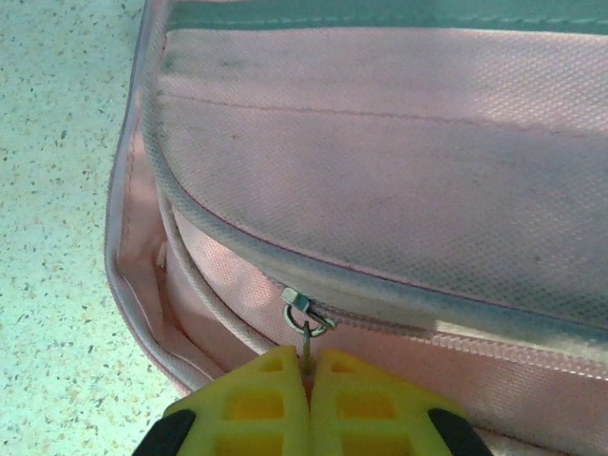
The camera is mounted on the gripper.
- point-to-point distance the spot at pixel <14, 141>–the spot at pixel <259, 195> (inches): 8.6
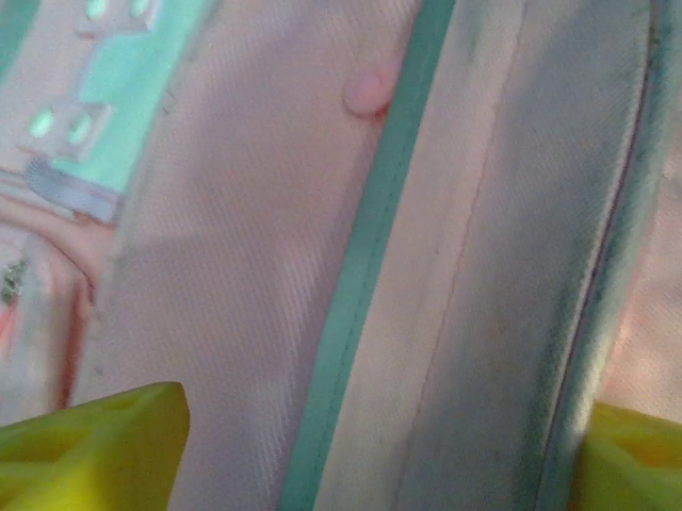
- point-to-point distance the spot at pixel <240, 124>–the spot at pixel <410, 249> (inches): 2.8
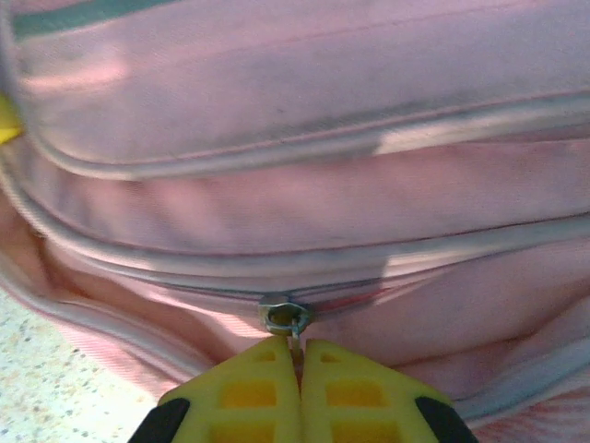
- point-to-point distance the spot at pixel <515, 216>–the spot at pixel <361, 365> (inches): 2.4
